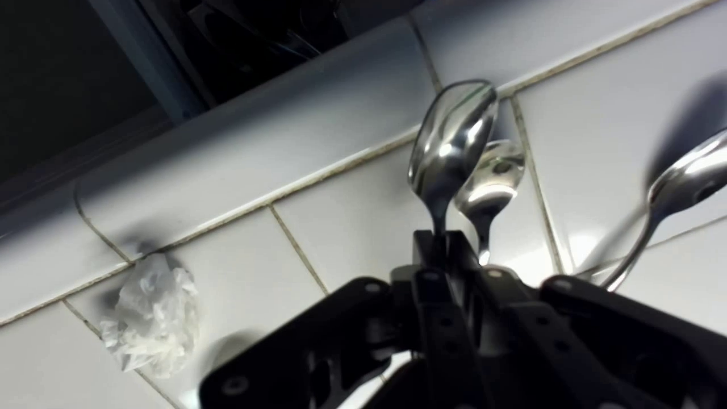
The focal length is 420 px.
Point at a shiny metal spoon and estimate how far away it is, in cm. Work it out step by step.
Pixel: (455, 131)
Edges: (423, 203), (477, 80)
Size in the image = √((477 - 423)² + (203 - 80)²) = 134 px
Actual size ≈ 4.7 cm
Distance from the camera = focal length × actual size / size in the image = 420 × 4.7 / 134 = 14.7 cm
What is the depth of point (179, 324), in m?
0.18
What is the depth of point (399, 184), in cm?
18.3
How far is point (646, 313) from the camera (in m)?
0.11
